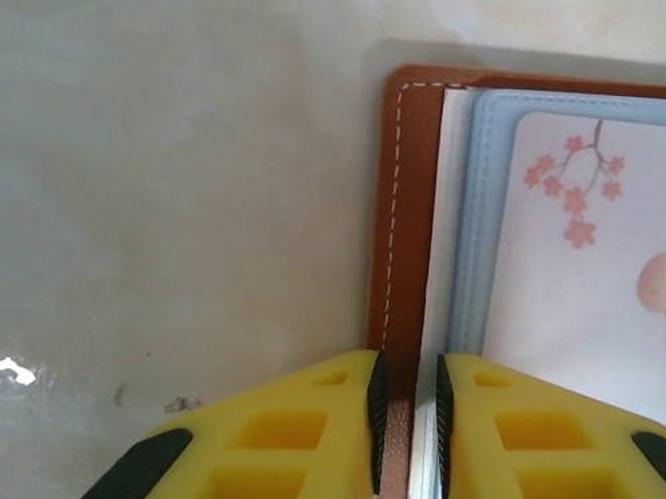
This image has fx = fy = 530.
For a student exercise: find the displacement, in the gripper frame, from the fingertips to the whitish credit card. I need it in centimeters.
4.3 centimeters to the right, 1.3 centimeters up and 1.7 centimeters forward.
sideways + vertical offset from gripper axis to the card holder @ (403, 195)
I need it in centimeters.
0.2 centimeters to the left and 3.1 centimeters up.
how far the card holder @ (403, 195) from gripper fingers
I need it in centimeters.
3.3 centimeters.
